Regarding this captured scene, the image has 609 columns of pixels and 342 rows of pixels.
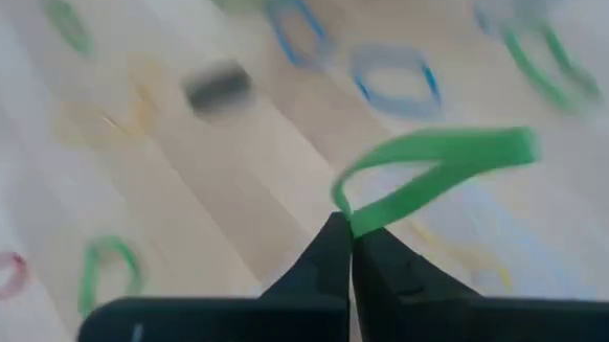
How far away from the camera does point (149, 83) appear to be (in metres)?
0.303

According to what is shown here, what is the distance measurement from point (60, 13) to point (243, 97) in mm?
233

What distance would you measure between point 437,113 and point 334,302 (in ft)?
0.753

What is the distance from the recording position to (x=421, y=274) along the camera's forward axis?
0.209ft

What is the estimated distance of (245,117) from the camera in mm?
273

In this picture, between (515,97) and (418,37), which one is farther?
(418,37)

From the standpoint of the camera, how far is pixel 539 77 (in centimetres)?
23.0

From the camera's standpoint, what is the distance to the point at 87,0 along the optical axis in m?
0.344

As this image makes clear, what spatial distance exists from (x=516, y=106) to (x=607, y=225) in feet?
0.297

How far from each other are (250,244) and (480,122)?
0.597ft

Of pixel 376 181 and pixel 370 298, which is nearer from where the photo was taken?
pixel 370 298

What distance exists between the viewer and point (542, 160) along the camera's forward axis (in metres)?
0.217

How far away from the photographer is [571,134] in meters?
0.217

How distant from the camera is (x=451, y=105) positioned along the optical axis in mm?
239

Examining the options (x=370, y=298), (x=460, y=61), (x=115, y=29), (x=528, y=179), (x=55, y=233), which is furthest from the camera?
(x=115, y=29)

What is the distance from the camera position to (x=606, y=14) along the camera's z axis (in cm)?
23.0

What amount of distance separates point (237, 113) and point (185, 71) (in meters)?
0.066

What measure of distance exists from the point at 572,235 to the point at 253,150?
0.718 feet

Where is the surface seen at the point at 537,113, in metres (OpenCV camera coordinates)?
(0.156, -0.039, 0.224)

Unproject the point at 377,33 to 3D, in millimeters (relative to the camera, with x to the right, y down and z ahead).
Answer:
(57, -107, 265)

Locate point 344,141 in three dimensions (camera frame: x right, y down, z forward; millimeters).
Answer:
(29, -21, 250)

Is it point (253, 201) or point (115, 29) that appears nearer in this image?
point (253, 201)

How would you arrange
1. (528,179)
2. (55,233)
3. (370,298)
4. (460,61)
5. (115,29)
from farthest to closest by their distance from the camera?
1. (115,29)
2. (55,233)
3. (460,61)
4. (528,179)
5. (370,298)
